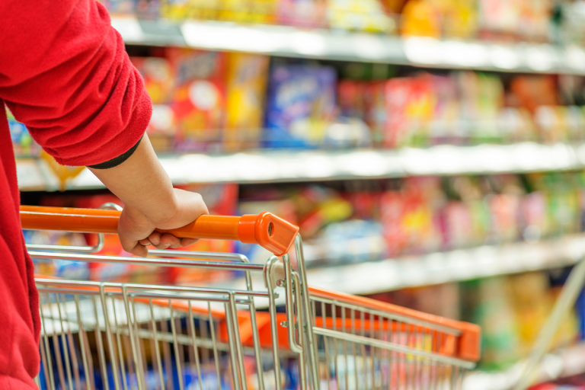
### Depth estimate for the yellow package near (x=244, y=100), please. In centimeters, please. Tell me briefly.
202 cm.

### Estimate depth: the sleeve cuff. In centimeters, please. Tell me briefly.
Roughly 111 cm.

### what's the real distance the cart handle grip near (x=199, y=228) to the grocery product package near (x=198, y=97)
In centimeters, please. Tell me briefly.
Close to 77 cm.

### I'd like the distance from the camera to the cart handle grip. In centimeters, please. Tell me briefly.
It's 122 cm away.

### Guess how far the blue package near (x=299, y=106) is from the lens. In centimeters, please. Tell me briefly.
Estimated at 210 cm.

